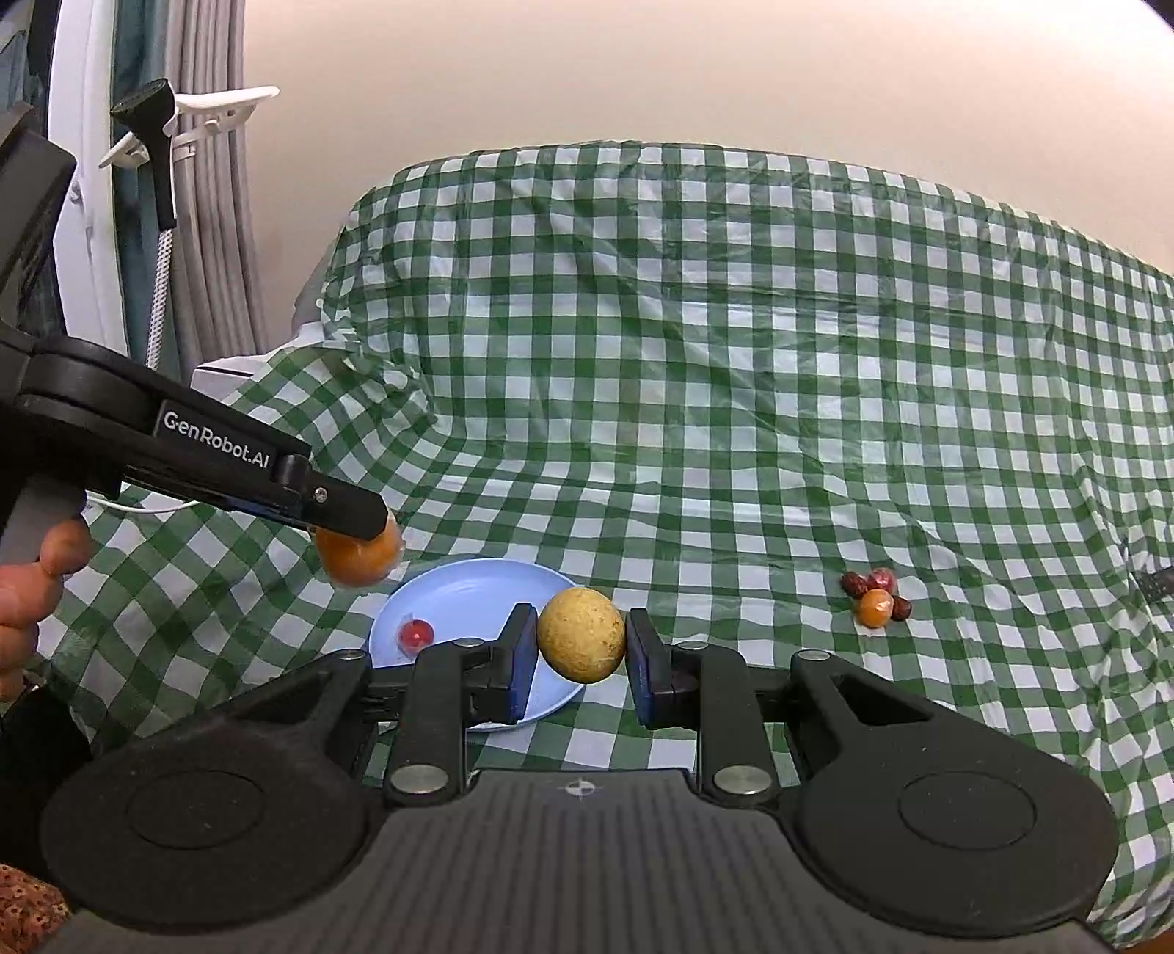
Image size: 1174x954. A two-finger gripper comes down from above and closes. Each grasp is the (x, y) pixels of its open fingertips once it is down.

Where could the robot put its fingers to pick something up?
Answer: [[851, 600], [899, 621]]

